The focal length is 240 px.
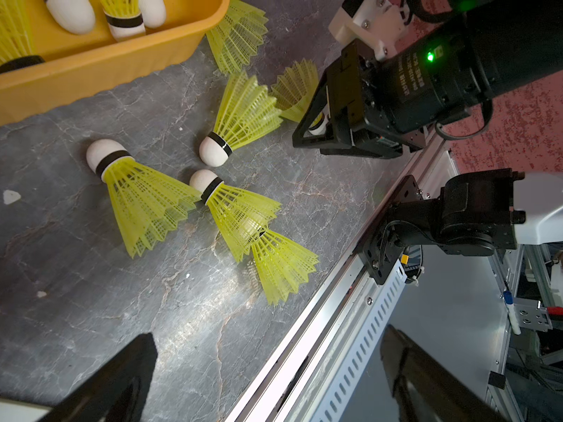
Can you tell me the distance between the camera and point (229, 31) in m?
0.207

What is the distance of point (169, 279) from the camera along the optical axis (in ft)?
0.654

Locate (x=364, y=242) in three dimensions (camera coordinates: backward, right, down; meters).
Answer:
(-0.347, 0.118, 0.043)

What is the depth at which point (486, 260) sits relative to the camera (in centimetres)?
64.7

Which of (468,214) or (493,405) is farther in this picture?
(493,405)

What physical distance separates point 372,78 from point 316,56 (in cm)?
19.0

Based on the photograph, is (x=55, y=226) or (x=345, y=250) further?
(x=345, y=250)

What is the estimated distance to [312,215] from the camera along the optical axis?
1.001 ft

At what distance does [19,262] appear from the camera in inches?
5.77

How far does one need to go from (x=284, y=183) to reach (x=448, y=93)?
168mm

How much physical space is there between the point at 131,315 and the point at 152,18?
22.8cm

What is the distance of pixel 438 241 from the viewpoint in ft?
1.021

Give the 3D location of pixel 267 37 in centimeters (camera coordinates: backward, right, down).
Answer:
(-29.1, -1.8, -20.1)

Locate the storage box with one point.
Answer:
[62,83]

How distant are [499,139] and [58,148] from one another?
718 mm

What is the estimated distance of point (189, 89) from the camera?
226 mm

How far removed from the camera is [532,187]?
26.5cm

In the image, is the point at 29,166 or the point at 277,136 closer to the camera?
the point at 29,166
